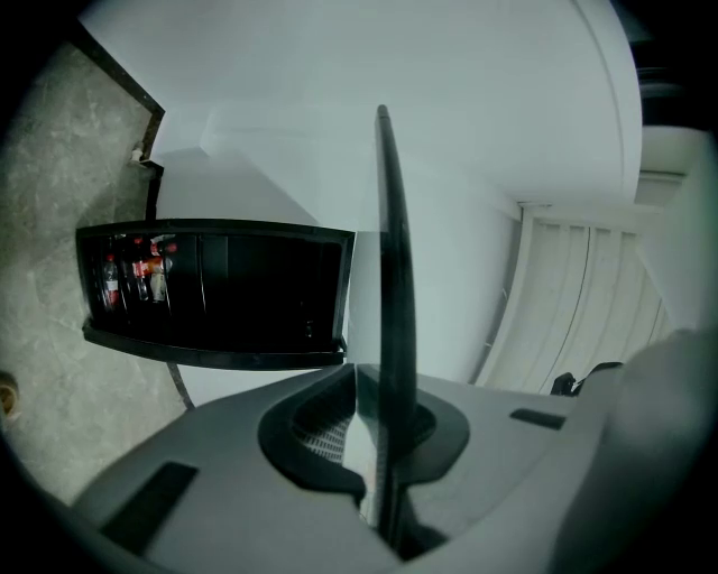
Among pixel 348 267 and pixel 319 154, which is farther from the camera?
pixel 319 154

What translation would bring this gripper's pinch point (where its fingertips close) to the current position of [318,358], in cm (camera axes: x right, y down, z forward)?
(-12.6, 16.1, 35.8)

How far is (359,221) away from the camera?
0.802 meters

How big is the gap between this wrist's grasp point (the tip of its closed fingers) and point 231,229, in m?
0.419

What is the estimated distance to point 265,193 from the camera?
64.2cm

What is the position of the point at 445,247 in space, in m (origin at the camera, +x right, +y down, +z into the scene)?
(0.576, -0.251, 1.032)

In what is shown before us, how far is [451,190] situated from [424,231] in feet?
1.094

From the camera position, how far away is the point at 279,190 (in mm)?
655

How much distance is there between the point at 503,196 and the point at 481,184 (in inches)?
12.86

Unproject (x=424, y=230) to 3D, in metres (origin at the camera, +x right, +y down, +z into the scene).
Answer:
(0.393, -0.327, 0.946)

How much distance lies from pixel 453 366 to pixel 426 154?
174.6cm

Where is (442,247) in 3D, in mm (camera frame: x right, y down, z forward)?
(547, -248, 1024)

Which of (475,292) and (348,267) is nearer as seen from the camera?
(348,267)

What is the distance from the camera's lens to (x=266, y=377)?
865 mm

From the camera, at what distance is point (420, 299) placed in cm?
108.9

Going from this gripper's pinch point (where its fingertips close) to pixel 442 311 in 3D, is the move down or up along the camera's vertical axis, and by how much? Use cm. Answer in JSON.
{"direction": "down", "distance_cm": 14.1}

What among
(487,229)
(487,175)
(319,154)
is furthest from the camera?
(487,229)

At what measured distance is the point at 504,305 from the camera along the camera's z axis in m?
1.369

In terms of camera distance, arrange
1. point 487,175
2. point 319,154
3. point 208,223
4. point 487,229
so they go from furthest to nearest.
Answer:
1. point 487,229
2. point 487,175
3. point 319,154
4. point 208,223

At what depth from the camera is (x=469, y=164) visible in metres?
0.803

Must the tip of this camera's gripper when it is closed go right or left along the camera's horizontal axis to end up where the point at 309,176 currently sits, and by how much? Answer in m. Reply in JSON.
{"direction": "left", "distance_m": 0.229}

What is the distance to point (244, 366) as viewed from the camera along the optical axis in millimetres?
394

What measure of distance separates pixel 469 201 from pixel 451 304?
0.757 meters

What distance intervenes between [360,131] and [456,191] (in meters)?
0.681

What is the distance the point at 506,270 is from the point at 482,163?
3.448 ft

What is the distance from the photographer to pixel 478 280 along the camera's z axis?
4.001 ft

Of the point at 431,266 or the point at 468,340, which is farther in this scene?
the point at 468,340
